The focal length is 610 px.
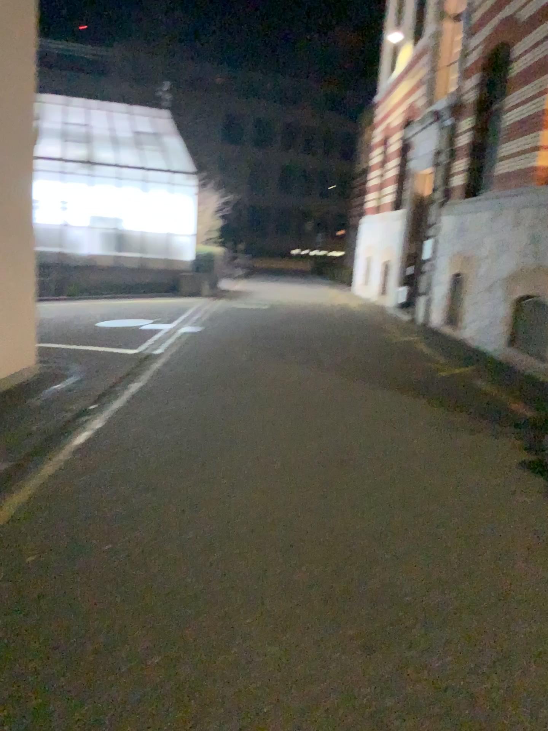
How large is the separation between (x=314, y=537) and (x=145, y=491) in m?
1.10

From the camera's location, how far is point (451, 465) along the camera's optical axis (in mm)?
4383

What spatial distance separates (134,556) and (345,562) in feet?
3.32

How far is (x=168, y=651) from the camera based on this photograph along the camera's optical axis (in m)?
2.23

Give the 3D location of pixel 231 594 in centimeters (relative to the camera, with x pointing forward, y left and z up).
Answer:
(262, 18, -102)

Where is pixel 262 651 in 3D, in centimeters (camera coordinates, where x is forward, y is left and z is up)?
(226, 4, -109)

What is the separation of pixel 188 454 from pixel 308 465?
2.84 feet

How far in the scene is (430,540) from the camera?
3223mm

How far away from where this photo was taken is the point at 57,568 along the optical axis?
9.07 ft

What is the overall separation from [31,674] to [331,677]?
1041 mm

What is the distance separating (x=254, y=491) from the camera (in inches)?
147

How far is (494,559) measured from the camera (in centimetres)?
304

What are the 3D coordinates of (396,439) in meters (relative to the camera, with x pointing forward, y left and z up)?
(4.88, -1.00, -0.66)

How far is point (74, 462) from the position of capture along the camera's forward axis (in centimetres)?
405

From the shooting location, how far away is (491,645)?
93.2 inches

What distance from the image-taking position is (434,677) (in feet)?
7.13

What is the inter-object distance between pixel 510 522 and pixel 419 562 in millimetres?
833
